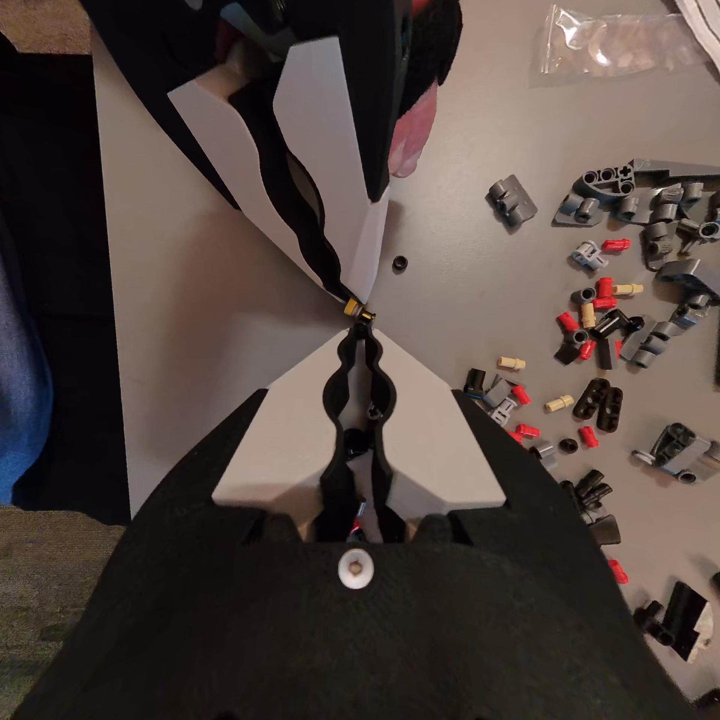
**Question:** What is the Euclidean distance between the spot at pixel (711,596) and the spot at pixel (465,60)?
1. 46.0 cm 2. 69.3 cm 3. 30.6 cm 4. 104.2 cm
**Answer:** 3

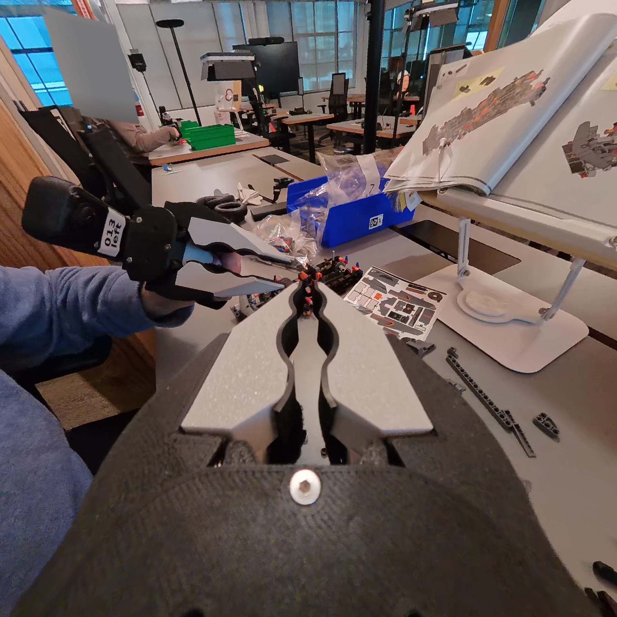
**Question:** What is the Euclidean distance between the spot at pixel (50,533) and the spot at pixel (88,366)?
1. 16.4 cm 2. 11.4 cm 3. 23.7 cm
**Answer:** 3

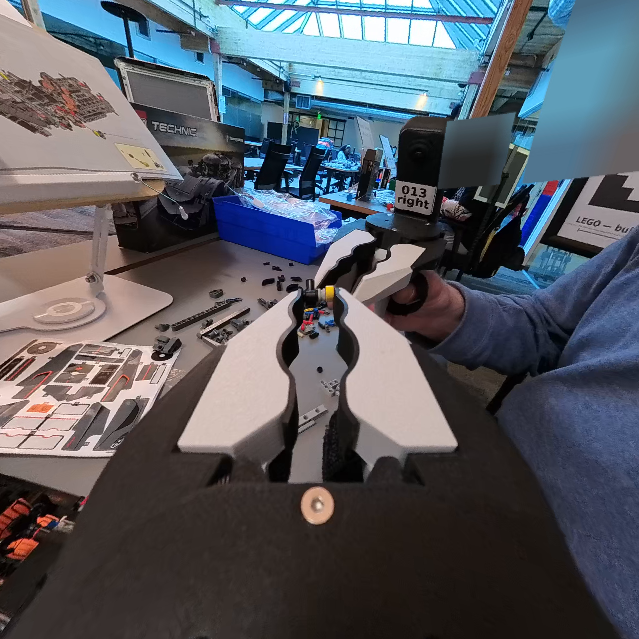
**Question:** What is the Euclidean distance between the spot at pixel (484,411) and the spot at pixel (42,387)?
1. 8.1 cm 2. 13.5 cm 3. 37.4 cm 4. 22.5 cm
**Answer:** 3

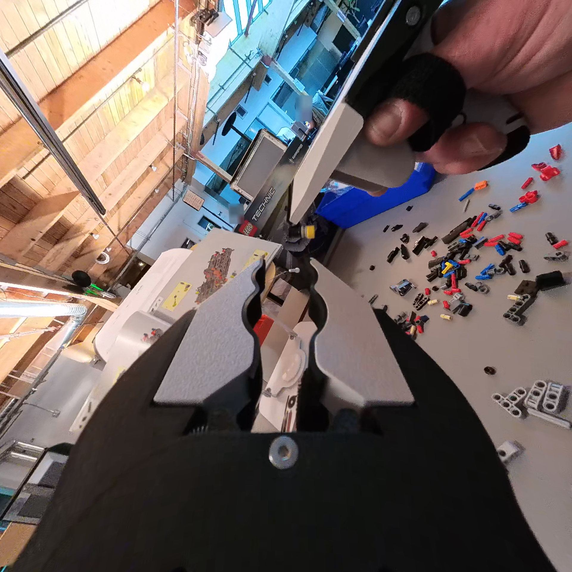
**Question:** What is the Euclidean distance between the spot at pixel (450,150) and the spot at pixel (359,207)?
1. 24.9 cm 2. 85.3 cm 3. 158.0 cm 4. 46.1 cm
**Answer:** 4

